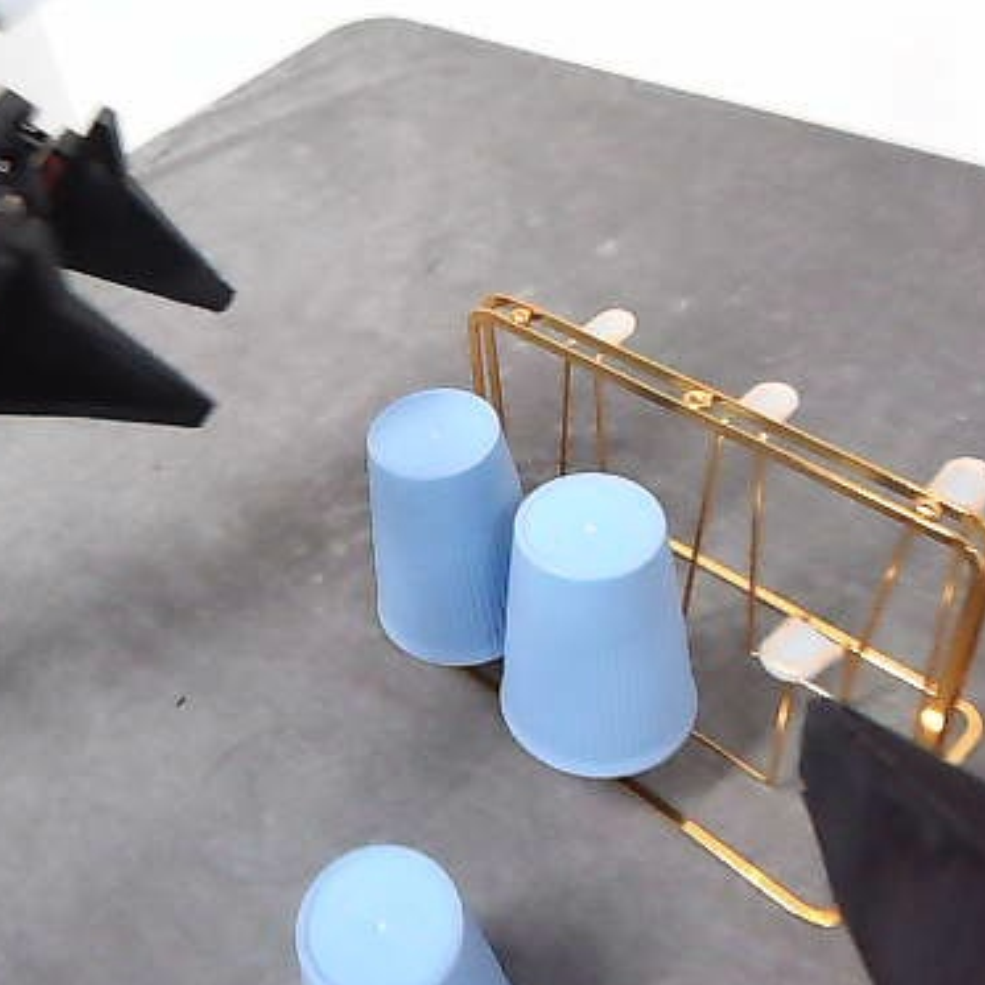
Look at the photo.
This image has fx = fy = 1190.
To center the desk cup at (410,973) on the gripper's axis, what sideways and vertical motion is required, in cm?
1.2 cm right / 18.3 cm down
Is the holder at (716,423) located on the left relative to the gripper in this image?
no
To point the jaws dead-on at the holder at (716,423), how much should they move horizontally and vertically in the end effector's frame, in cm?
12.9 cm right / 7.6 cm down
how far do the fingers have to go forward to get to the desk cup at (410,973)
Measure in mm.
154 mm
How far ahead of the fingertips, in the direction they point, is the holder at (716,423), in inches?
12.1 in
